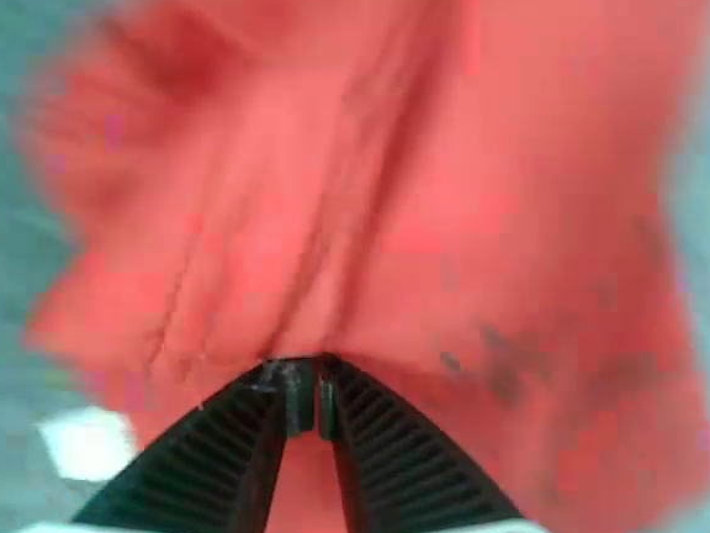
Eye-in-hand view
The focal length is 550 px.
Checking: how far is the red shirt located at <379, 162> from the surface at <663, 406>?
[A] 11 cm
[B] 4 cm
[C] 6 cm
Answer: A
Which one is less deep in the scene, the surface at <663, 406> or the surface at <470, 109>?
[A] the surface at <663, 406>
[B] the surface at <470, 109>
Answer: B
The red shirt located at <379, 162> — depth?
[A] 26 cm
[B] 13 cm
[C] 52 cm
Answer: B
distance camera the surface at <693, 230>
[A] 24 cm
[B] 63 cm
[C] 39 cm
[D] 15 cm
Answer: D
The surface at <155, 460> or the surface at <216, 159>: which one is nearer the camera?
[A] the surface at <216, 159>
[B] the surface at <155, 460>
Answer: B
